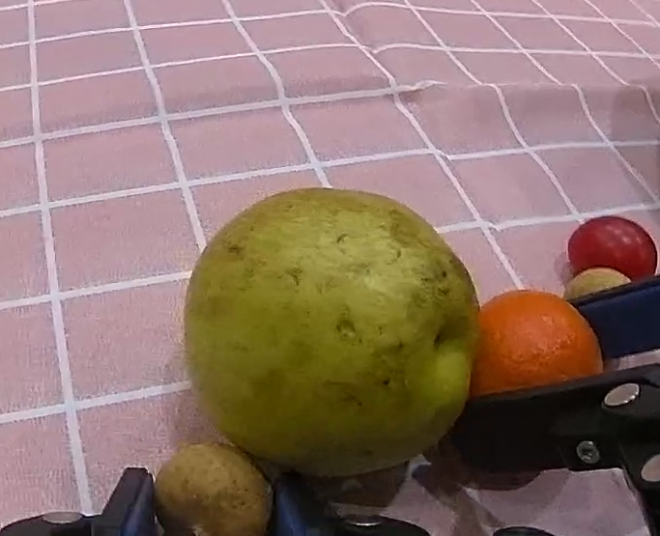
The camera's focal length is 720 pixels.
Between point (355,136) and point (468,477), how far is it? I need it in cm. 14 centimeters
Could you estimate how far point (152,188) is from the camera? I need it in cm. 24 centimeters
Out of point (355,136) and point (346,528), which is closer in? point (346,528)
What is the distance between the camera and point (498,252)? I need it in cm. 24 centimeters
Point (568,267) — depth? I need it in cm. 24 centimeters
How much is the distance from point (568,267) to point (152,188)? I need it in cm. 14 centimeters
